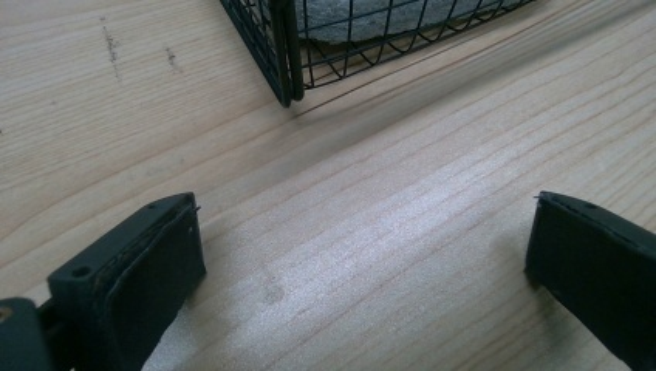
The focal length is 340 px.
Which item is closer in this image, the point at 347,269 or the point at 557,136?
the point at 347,269

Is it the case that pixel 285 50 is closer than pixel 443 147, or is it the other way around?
pixel 285 50

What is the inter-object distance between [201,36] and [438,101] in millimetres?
102

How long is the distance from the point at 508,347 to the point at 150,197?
114 millimetres

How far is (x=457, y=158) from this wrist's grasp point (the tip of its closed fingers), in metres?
0.04

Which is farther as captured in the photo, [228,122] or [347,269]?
[228,122]

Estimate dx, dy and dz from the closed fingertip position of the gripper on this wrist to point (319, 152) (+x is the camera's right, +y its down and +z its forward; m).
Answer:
(-0.013, -0.019, 0.003)

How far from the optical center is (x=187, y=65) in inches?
5.30

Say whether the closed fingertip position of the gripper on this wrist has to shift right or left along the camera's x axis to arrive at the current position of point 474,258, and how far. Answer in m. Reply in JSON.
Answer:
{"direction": "right", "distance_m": 0.034}

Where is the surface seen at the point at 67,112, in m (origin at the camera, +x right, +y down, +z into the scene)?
(-0.098, -0.028, 0.124)

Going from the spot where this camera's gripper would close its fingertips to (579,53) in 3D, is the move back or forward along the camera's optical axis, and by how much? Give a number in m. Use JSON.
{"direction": "forward", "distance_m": 0.022}

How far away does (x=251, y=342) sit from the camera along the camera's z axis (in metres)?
0.09

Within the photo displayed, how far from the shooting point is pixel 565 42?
5.47 inches

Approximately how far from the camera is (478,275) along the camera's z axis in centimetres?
9.7

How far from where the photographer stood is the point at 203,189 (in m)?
0.11

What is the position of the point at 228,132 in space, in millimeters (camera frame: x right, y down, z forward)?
(-36, -19, 120)

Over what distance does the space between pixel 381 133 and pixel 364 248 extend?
0.139 feet

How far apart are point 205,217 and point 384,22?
99mm

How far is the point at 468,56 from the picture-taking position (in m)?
0.14

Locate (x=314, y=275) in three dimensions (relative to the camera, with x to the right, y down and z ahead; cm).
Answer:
(-0.4, 2.6, 9.7)

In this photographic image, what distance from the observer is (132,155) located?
116mm

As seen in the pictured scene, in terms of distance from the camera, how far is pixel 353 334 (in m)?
0.09

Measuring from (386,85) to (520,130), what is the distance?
0.168 ft

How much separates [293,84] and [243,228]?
4.7 cm

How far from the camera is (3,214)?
0.11 meters
